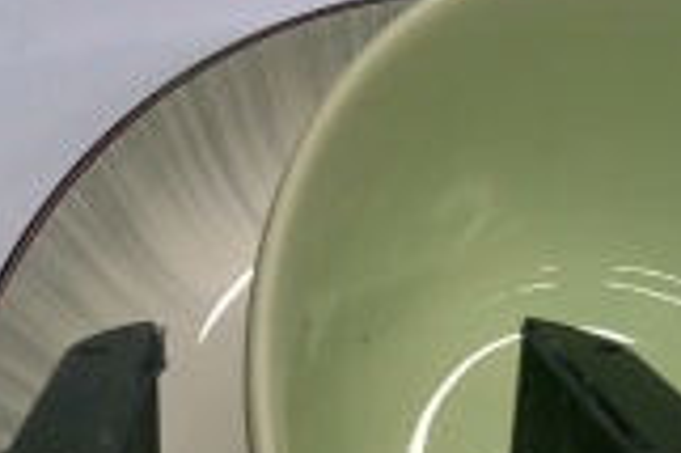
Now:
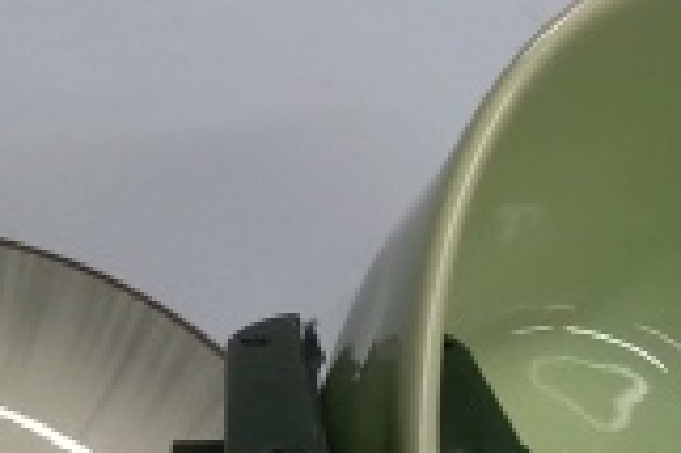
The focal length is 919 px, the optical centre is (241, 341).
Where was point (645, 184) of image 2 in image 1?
out of view
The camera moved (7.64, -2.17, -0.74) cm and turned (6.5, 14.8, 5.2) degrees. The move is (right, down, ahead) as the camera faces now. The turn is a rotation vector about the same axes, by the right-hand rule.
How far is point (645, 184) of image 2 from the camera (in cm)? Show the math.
Same point in image 1: out of view, so can't triangulate
Depth ≈ 11.5 cm
